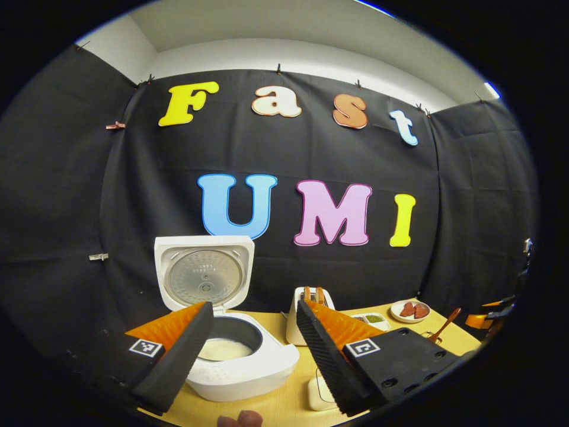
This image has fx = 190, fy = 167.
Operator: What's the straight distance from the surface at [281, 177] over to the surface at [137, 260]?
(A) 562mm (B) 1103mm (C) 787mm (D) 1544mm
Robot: (C) 787mm
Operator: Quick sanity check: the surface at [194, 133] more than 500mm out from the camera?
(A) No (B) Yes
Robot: (B) Yes
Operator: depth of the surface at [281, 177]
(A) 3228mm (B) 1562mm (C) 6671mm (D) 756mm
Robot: (D) 756mm
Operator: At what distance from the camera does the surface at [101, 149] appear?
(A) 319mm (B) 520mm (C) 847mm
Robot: (B) 520mm
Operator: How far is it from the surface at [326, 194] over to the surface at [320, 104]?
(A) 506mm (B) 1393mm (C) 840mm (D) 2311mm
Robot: (A) 506mm
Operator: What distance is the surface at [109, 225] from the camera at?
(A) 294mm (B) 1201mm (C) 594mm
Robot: (C) 594mm
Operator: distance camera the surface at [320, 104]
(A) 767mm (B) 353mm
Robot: (A) 767mm
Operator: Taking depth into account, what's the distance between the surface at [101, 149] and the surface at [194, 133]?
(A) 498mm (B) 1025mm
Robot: (A) 498mm
